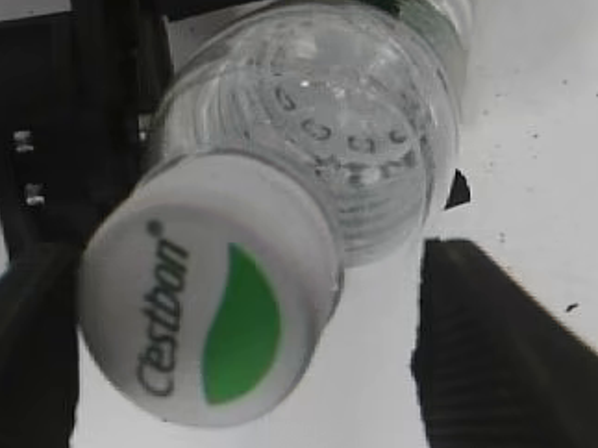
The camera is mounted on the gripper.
The point at (87, 435) or the point at (271, 219): which one is nearer the camera?

The point at (271, 219).

Roughly how far is the point at (400, 315) from the point at (365, 100) in the actual scene? Use cm. A rough figure will do. Don't use digits.

Fourteen centimetres.

Is the point at (400, 315) at a shallower depth than the point at (365, 100)? Return a boolean.

False

What's the straight distance from the point at (521, 341) over to the point at (87, 432)? Use cm. A rough figure will do. Don't use digits.

Twenty-nine centimetres.

what is distance of the point at (56, 89) to the camera
Use cm. A rough figure will do. Don't use digits.

Twenty-one centimetres.

If I'm looking through this camera, how far away is the point at (521, 341)? Use cm. A rough figure will do. Don't use digits.

Nine centimetres.

